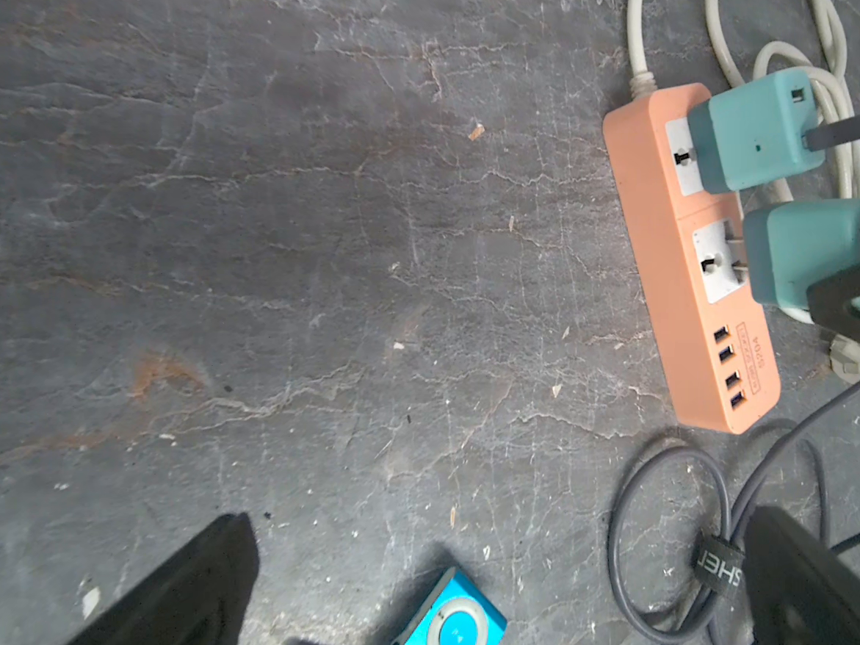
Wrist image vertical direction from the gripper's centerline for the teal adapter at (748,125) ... Up
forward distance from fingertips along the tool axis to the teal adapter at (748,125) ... 15.3 centimeters
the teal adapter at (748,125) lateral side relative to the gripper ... Right
